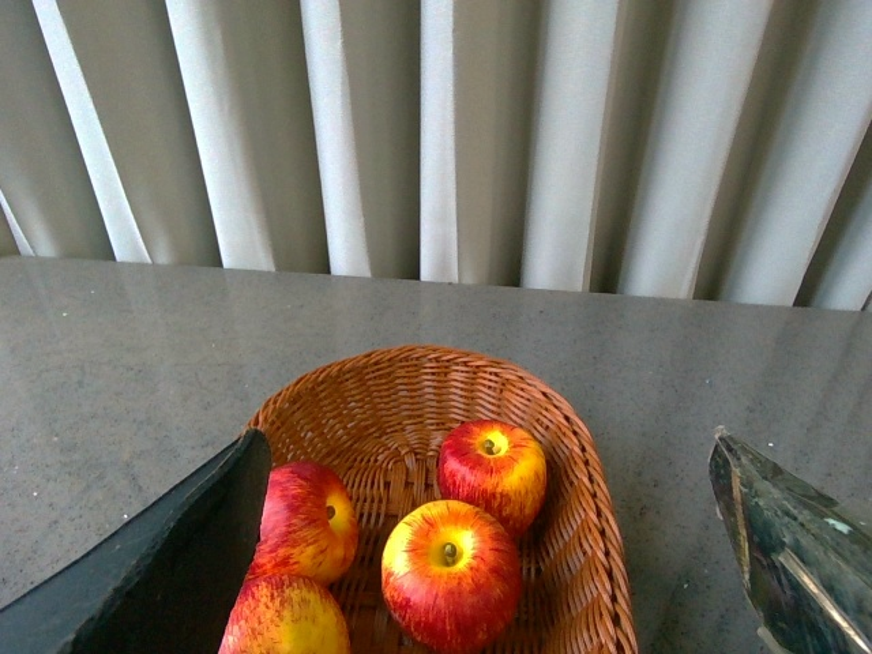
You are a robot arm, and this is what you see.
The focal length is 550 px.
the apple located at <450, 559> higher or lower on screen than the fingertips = lower
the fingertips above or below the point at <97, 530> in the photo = above
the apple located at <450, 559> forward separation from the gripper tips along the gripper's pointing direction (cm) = 10
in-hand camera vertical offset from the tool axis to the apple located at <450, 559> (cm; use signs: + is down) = 16
